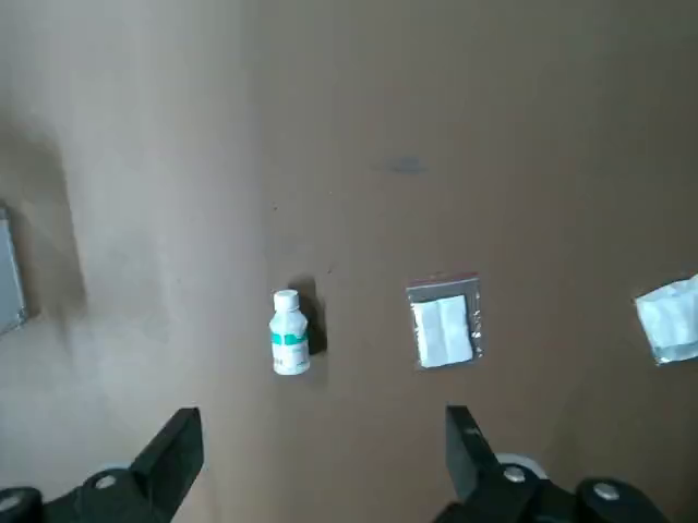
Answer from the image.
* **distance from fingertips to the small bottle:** 14.1 in
